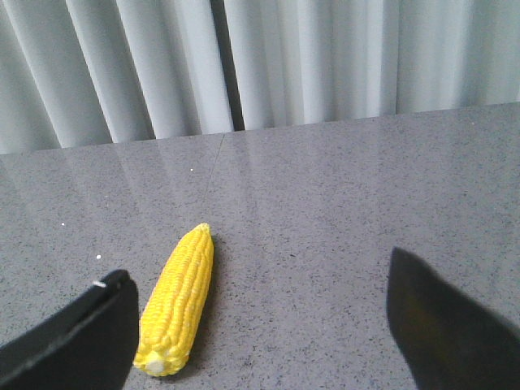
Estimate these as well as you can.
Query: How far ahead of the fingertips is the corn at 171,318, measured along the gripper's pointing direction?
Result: 16.7 cm
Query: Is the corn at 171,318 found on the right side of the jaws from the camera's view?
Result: no
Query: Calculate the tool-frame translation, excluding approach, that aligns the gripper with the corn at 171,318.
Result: 7.4 cm to the left; 14.3 cm down
